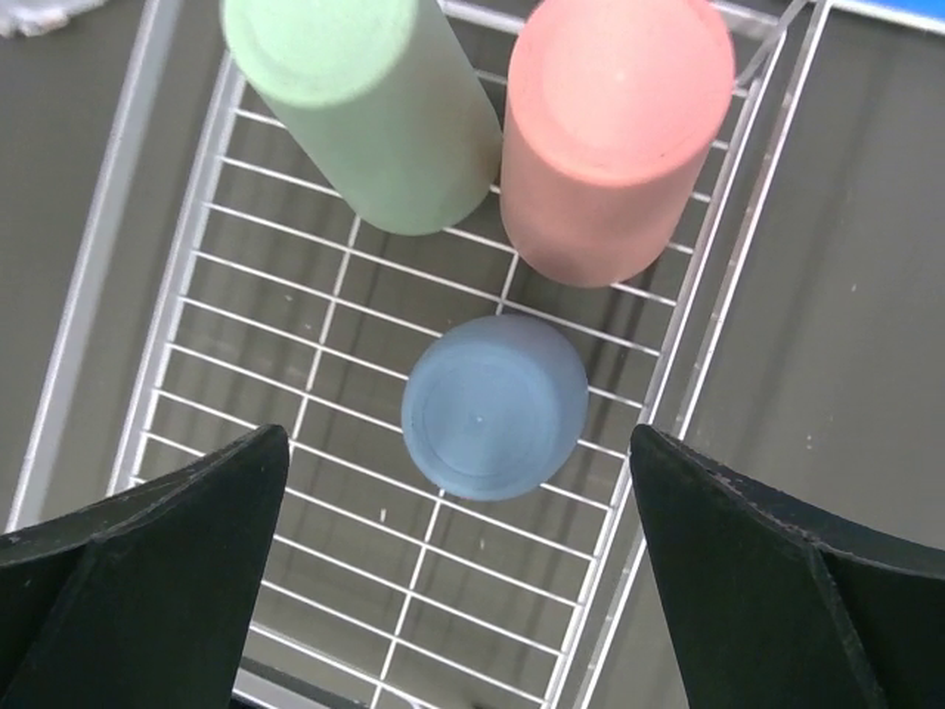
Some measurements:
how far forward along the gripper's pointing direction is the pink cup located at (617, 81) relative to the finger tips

I'd say 0.074 meters.

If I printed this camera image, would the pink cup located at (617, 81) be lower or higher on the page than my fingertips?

In the camera image, the pink cup located at (617, 81) appears higher than the fingertips.

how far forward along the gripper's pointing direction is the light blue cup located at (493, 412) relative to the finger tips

I'd say 0.024 meters.

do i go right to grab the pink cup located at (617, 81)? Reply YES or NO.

YES

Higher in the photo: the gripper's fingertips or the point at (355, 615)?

In the photo, the gripper's fingertips appear higher than the point at (355, 615).

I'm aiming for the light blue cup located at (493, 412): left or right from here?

Right, I think.

